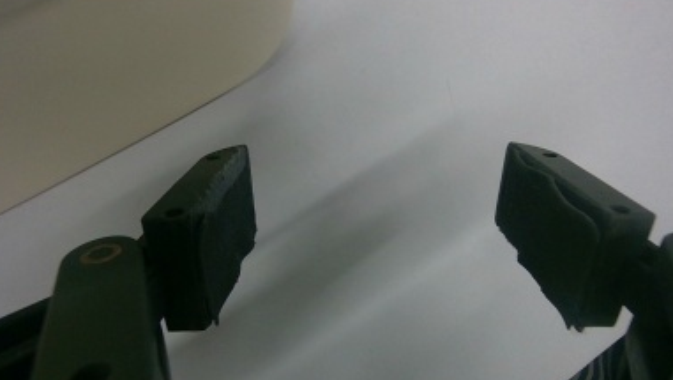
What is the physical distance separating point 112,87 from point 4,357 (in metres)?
0.061

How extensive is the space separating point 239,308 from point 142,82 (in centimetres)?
7.8

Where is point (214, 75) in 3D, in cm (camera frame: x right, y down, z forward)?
(-3.8, -3.6, 12.0)

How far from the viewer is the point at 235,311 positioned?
133 millimetres

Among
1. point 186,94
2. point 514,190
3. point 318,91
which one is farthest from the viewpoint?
point 318,91

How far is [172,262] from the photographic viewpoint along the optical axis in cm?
7.4

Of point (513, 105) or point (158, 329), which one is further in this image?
point (513, 105)

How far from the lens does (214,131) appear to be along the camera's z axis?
136 millimetres

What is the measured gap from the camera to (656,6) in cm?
16.0

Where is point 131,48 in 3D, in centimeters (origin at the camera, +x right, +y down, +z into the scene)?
(-4.5, -3.1, 8.5)

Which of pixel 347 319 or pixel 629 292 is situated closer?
pixel 629 292

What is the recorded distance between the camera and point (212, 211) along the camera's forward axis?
0.079 metres

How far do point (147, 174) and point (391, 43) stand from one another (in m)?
0.101

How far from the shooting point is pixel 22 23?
0.203ft

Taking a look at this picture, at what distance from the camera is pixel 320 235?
0.137 metres

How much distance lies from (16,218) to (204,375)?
80 millimetres

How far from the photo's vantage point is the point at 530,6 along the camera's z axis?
15.4 cm

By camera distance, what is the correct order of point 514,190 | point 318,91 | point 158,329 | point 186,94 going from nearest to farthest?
point 158,329 → point 514,190 → point 186,94 → point 318,91

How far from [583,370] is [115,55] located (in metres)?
0.181

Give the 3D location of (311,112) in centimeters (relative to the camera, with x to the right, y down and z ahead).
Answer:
(-0.9, -2.8, 14.0)

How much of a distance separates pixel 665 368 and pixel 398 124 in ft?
0.339

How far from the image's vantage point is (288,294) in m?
0.135
